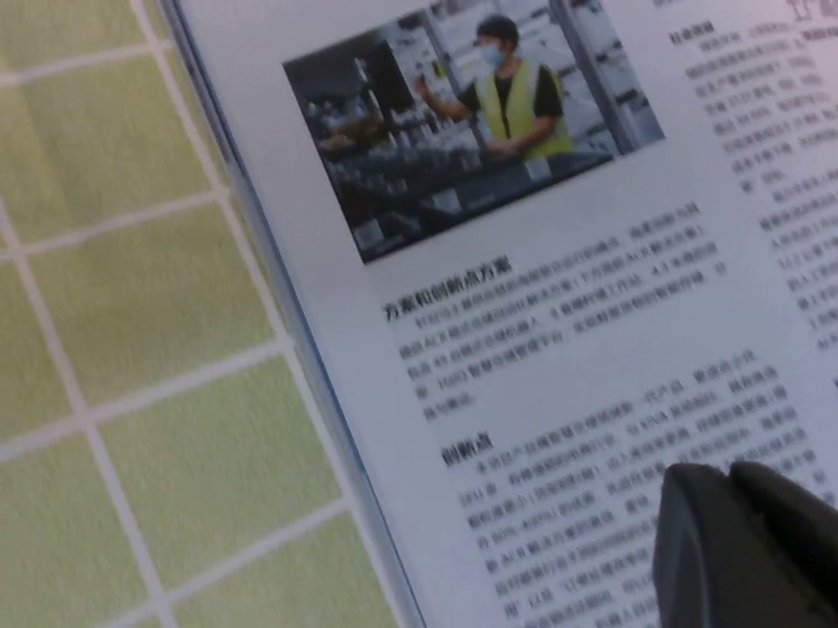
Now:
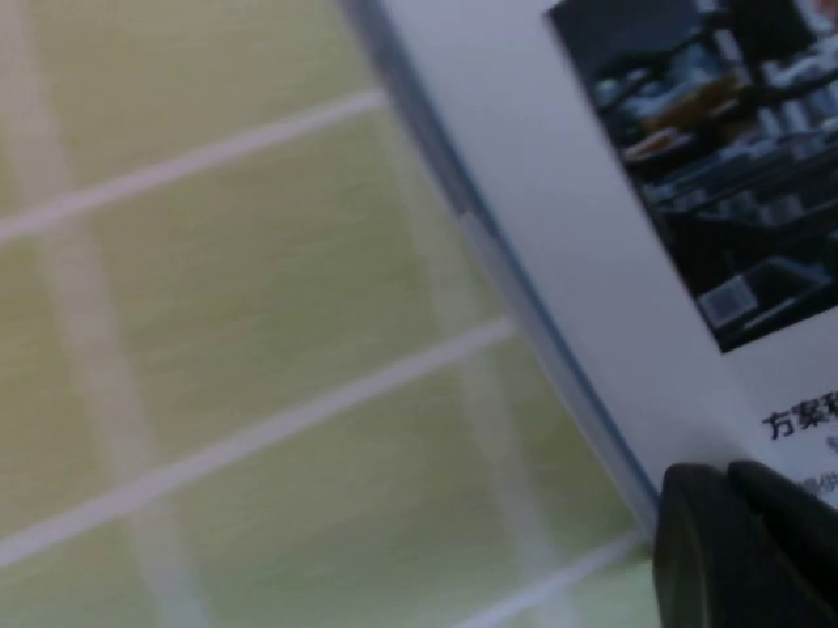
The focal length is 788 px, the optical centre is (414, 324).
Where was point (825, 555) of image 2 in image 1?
on the gripper
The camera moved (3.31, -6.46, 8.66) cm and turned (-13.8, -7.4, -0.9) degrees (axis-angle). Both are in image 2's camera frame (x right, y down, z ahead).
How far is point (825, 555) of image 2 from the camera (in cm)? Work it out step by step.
Same point in image 1: it moves with the camera, so can't triangulate
Depth by eye: about 8.6 cm
